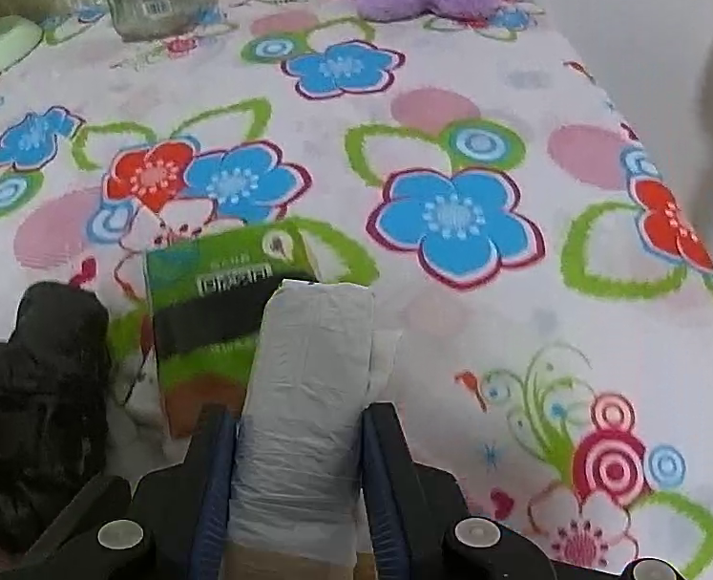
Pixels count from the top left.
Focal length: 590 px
[request] Guess how far pixel <614, 547> is from the lens.
[reply] I'd estimate 161 millimetres.
[request] Which is closer to where the photo was taken from, the squishy white bag roll located at <305, 384> or pixel <589, 127>?
[reply] Going with the squishy white bag roll located at <305, 384>.
[request] in the picture how much farther away pixel <516, 209> is than pixel <367, 346>
[reply] 146 millimetres more distance.
[request] what depth is pixel <20, 192> at
[reply] About 307 millimetres from the camera.
[request] Pixel <253, 160> is how far from the camera?
[reply] I'd estimate 309 millimetres.
[request] Tell me the distance from the viewpoint to pixel <687, 453>.
[reply] Close to 181 millimetres.
[request] how far between the squishy white bag roll located at <305, 384> and pixel <20, 192>
[reply] I get 277 millimetres.
